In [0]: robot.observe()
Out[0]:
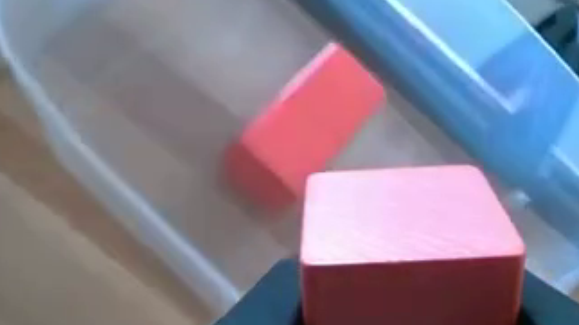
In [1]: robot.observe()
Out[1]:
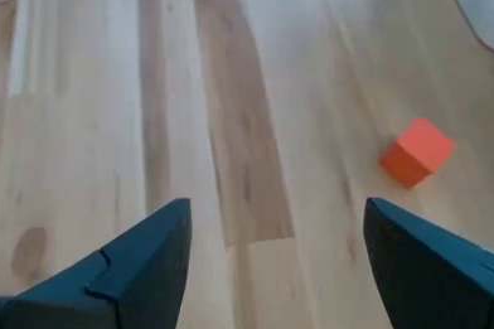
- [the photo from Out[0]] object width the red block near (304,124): 0.030 metres
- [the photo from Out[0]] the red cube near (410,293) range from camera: 0.078 metres
